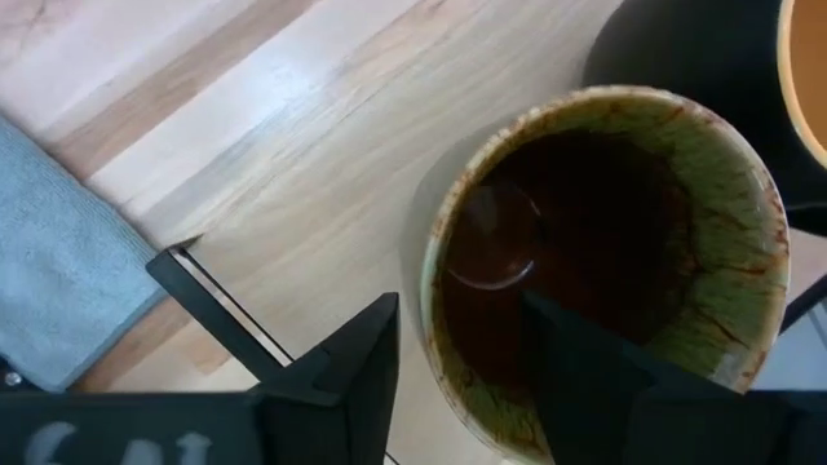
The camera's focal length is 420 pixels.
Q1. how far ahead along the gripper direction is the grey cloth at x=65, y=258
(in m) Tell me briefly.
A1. Roughly 0.182 metres ahead of the tips.

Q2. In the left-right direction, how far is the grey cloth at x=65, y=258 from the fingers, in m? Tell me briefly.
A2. 0.269 metres to the left or so.

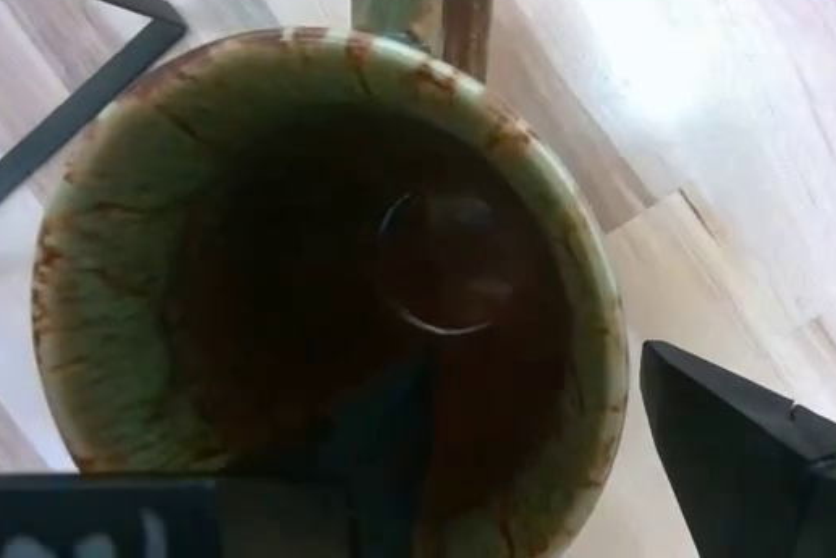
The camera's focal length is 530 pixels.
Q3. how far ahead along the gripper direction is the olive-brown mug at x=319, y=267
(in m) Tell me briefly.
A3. Roughly 0.053 metres ahead of the tips.

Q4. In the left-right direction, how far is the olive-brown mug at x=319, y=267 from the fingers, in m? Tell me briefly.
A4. 0.062 metres to the left or so.

